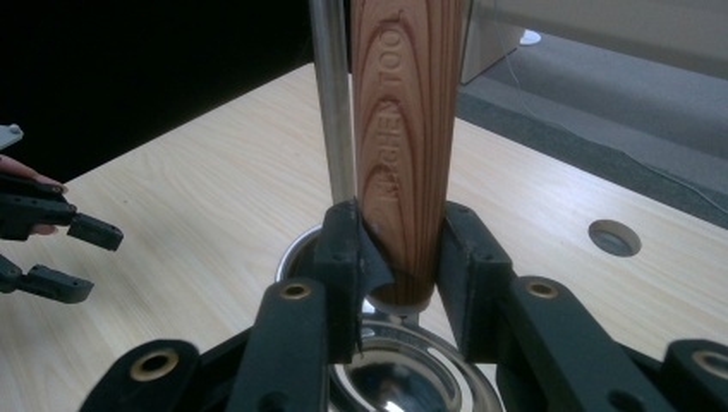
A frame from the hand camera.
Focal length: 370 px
farther from camera (the surface at (304, 302) vs the surface at (332, 170)) = The surface at (332, 170)
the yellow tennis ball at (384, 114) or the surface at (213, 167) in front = Can't see any yellow tennis ball
Distance (the surface at (162, 96), the pole at (332, 103)) = 44 inches
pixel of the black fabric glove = Black fabric glove not found
